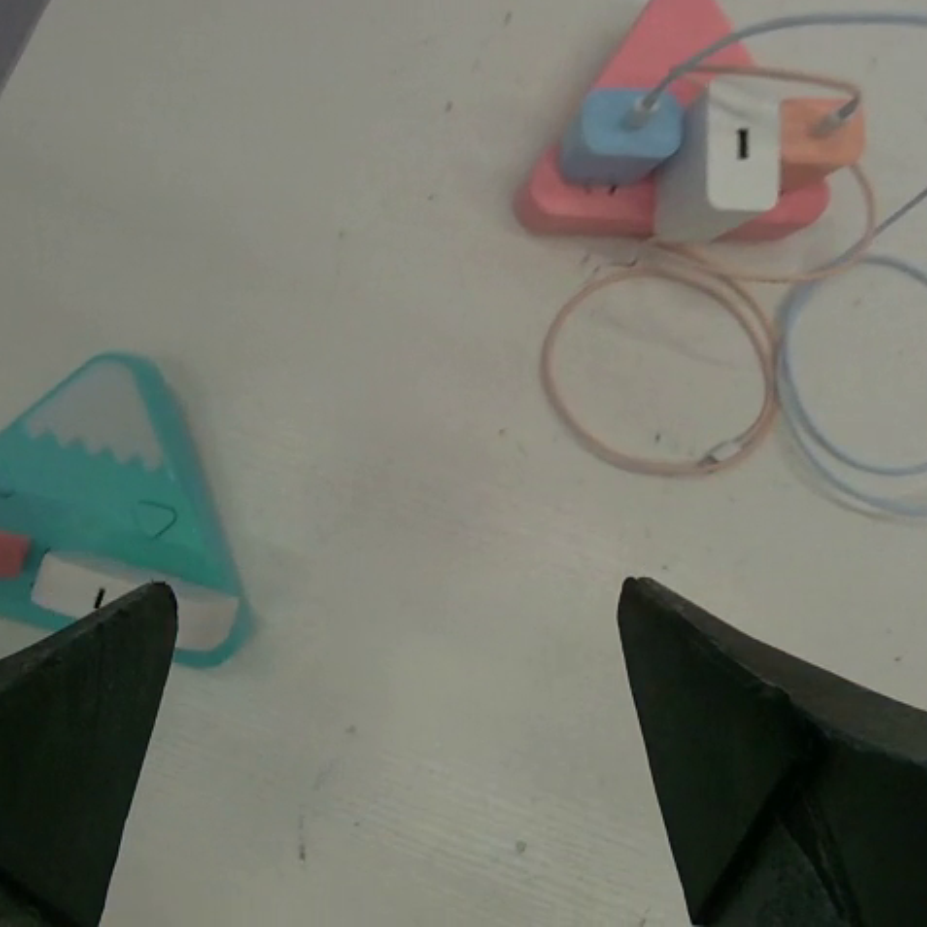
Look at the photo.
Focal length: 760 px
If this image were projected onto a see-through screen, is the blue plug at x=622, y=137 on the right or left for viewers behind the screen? left
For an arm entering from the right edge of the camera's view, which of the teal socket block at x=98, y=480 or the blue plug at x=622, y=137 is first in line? the blue plug
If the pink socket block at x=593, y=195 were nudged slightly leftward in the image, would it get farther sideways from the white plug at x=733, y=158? yes
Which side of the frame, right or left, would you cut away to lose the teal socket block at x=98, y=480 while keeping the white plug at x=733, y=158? left
